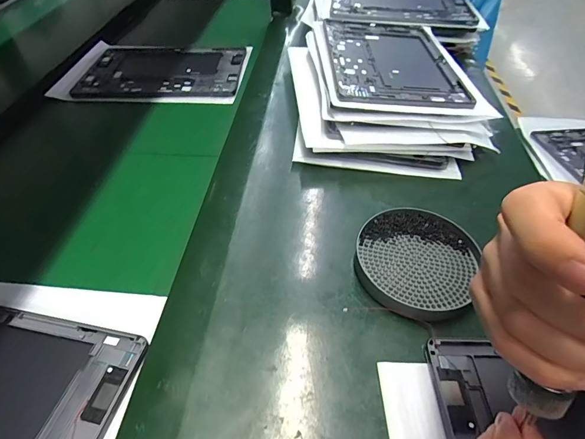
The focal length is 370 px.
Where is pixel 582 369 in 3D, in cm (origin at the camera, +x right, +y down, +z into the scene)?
(12.2, 6.3, 15.2)

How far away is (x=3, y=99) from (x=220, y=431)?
3.249 feet

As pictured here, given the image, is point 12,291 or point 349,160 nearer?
point 12,291

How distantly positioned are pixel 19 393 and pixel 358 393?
24.8 cm

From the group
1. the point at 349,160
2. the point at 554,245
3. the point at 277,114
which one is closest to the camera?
the point at 554,245

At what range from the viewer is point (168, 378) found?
0.879ft

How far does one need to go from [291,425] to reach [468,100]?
40.2 cm

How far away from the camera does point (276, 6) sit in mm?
725

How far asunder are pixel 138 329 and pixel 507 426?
0.263 meters

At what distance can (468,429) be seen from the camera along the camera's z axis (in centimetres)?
24.8

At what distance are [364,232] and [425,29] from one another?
43.8 cm

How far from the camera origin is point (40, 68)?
0.925 m

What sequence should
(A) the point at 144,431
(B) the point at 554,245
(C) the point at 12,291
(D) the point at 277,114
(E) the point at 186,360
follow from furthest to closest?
(D) the point at 277,114, (C) the point at 12,291, (E) the point at 186,360, (A) the point at 144,431, (B) the point at 554,245

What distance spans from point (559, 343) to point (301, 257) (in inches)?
8.68

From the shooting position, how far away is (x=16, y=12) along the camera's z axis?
2.870 feet

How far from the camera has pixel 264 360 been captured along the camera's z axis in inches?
11.01

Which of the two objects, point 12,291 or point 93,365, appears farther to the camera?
point 12,291

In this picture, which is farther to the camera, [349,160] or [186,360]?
[349,160]

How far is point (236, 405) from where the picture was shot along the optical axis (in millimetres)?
258

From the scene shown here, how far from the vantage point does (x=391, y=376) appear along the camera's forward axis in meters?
0.289

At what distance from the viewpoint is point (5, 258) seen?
61.2 cm

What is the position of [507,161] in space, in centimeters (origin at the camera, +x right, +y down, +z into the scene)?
(26.7, -7.2, 45.0)

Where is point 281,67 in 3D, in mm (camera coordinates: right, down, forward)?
(-16, -244, 587)
